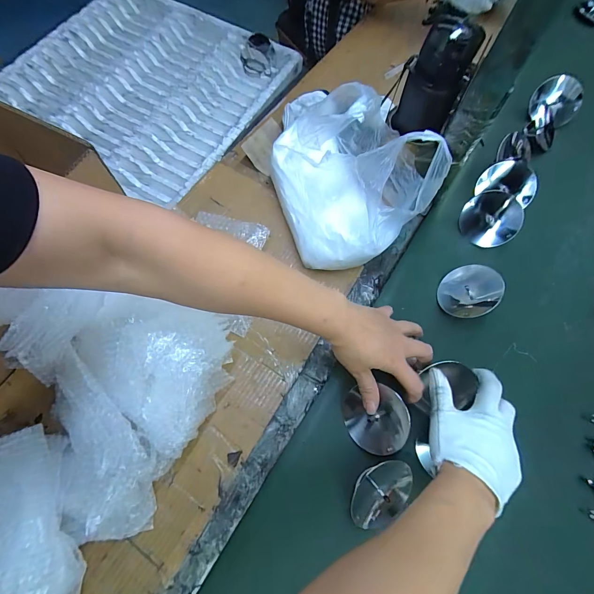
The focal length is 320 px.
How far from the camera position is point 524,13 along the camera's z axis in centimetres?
29.3

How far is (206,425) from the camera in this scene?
0.41m

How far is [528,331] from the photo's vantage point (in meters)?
0.47

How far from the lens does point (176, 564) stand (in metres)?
0.36

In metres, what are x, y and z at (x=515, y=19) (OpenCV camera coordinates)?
(0.202, -0.257, 0.300)

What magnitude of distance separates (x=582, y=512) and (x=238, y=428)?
429 mm

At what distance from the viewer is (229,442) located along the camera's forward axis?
16.05 inches

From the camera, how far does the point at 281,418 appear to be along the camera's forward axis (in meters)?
0.42

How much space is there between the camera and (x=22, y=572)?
0.31m

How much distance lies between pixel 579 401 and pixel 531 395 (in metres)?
0.06

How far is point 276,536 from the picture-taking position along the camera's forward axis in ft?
1.27

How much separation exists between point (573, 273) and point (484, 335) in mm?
192

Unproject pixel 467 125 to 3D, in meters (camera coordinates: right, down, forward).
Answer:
(0.212, -0.214, 0.404)

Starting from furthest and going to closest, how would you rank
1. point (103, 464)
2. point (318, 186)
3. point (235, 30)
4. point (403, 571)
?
point (235, 30) > point (318, 186) > point (103, 464) > point (403, 571)

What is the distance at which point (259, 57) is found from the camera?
788 mm

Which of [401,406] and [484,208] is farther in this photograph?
[484,208]

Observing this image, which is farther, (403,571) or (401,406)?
(401,406)

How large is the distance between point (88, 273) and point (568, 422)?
22.59 inches

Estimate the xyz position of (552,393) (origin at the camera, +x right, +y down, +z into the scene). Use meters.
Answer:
(0.349, 0.132, 0.443)

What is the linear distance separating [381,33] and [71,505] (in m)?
0.94

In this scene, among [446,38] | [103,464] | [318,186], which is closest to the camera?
[103,464]

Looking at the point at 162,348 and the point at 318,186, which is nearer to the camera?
the point at 162,348

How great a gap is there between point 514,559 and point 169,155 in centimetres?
87.2
